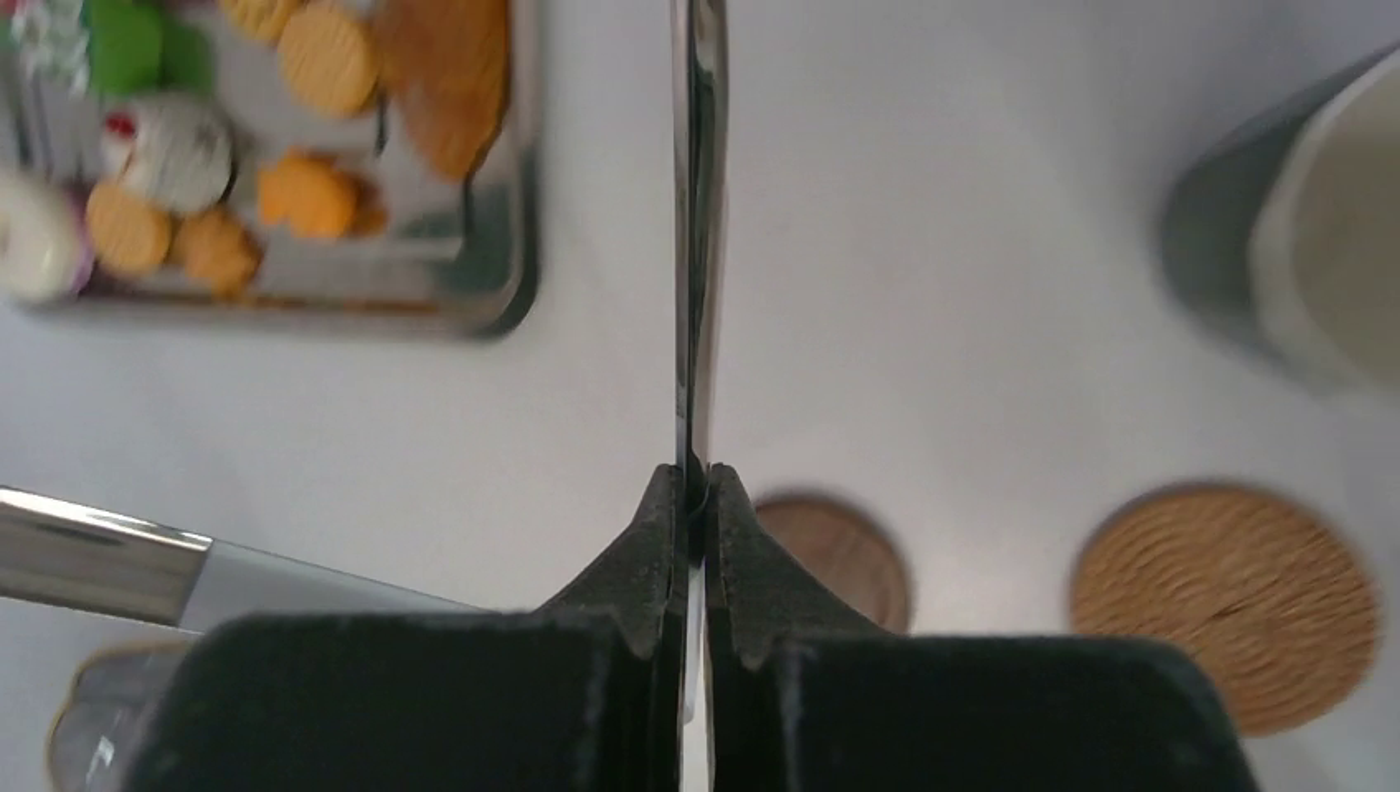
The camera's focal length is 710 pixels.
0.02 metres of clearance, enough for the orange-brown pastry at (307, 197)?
no
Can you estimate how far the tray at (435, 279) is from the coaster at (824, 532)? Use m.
I'd say 0.212 metres.
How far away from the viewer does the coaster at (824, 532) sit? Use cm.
Looks like 29.9 centimetres.
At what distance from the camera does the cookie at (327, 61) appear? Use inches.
Depth: 12.4 inches.
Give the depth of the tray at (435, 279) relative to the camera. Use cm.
That's 33.3 centimetres.
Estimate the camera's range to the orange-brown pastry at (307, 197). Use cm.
Roughly 32.7 centimetres.
